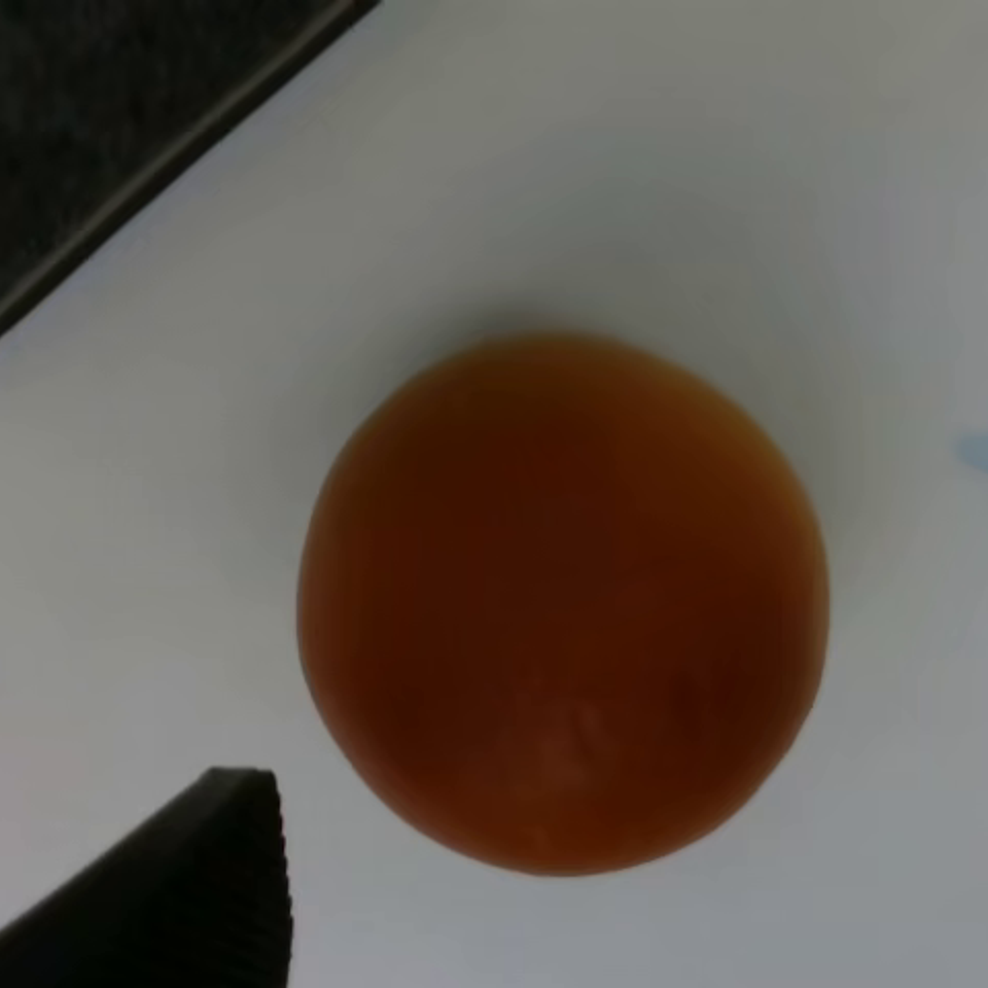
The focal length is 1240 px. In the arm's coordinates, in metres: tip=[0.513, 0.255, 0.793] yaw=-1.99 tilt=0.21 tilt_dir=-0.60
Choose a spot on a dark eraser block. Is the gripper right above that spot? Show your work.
Dark eraser block: at (91, 101)
Spot straight below the gripper: (659, 800)
Error right in the image ~ -0.060 m
Error up in the image ~ 0.070 m
Image right, in the arm's axes = (cos(yaw), sin(yaw)) = (cos(-1.99), sin(-1.99)) = (-0.407, -0.913)
Image up, in the arm's axes = (-sin(yaw), cos(yaw)) = (0.913, -0.407)
Move = error right * image right + error up * image up = -0.060 * (-0.407, -0.913) + 0.070 * (0.913, -0.407) = (0.088, 0.026) m
New position = tip + move = (0.513, 0.255) + (0.088, 0.026) = (0.601, 0.281) m
Distance to move = sqrt(0.088**2 + 0.026**2) = 0.092 m
Lined up (within 0.02 m)? 0.092 >= 0.02, so no
